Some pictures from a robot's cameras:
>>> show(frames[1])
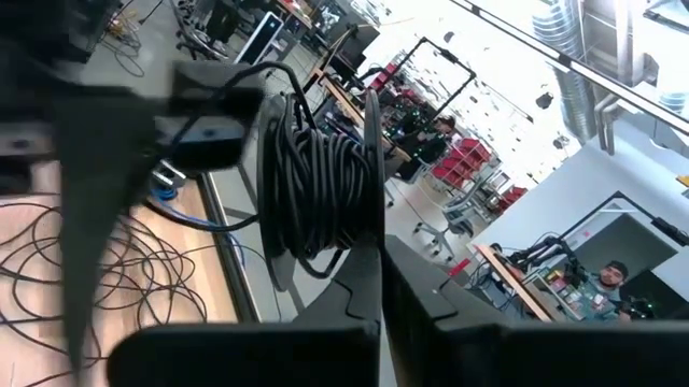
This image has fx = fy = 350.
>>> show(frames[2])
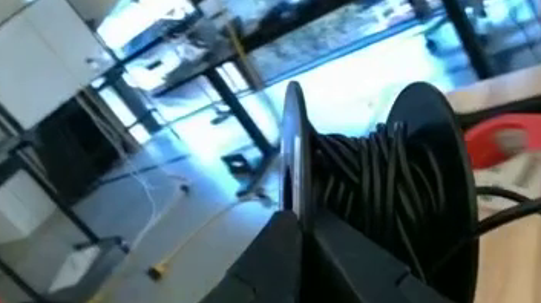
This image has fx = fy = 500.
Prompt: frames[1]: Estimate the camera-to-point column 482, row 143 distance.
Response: ~4.69m

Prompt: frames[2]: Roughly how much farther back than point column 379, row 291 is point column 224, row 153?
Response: ~3.27m

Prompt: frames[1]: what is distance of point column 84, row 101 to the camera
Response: ~0.11m

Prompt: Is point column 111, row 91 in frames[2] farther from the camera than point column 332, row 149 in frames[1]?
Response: yes

